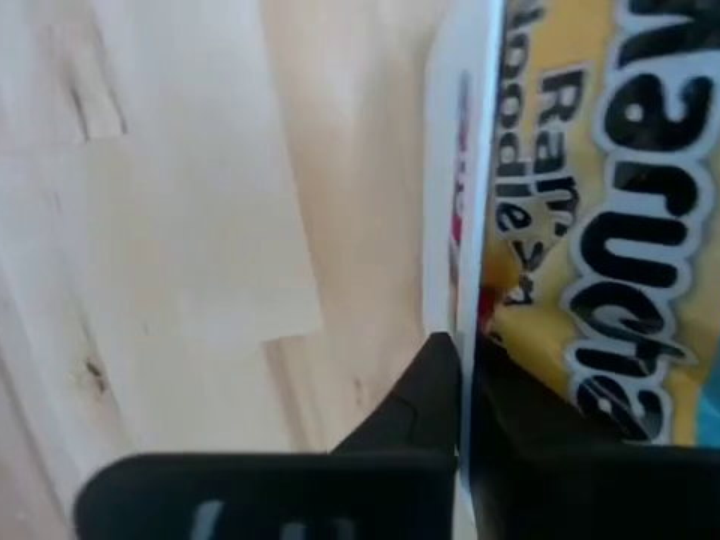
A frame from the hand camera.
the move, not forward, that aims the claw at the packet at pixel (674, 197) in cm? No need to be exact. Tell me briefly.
Roughly 2 centimetres right and 4 centimetres up.
